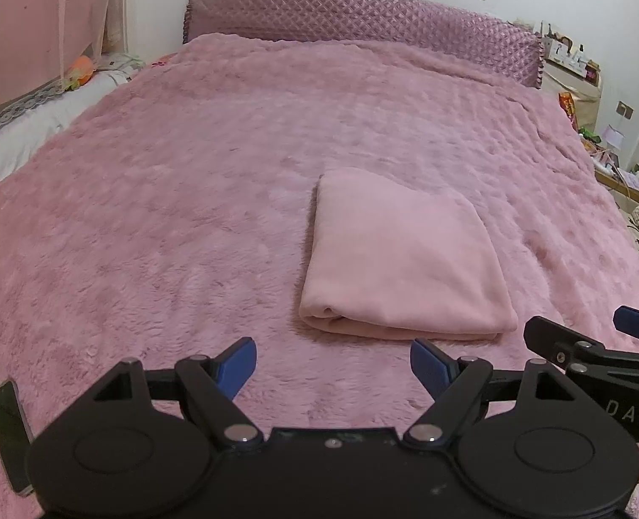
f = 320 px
Q: Calculate the distance from the spot at (192, 104) to the pale pink fleece garment @ (402, 255).
A: about 37.5 inches
Q: I want to know how far the spot at (355, 493) is from the camera.
A: about 1.7 inches
Q: Tell me the distance from the viewpoint to the pale pink fleece garment @ (402, 255).
A: about 14.2 inches
Q: Find the distance between the pink fuzzy bedspread @ (177, 200) and the camera.
A: about 20.6 inches
Q: Which is farther away in this picture, the spot at (192, 104) or the spot at (257, 381)?
A: the spot at (192, 104)
Q: Range to the spot at (396, 101)?
A: about 41.4 inches
Q: If I'm looking through this camera, how far away is the spot at (170, 166)?
A: about 24.3 inches
